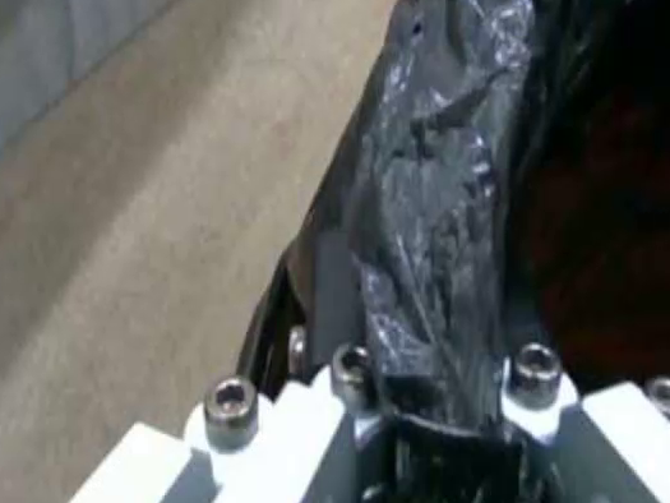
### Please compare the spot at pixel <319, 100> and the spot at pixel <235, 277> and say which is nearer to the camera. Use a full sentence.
Weighing the spot at pixel <319, 100> against the spot at pixel <235, 277> for camera distance, the nearer is the spot at pixel <235, 277>.

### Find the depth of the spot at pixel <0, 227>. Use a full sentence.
The spot at pixel <0, 227> appears at a camera distance of 51.9 centimetres.

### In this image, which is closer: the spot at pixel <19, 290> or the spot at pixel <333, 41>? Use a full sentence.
Comparing the spot at pixel <19, 290> with the spot at pixel <333, 41>, the nearer to the camera is the spot at pixel <19, 290>.

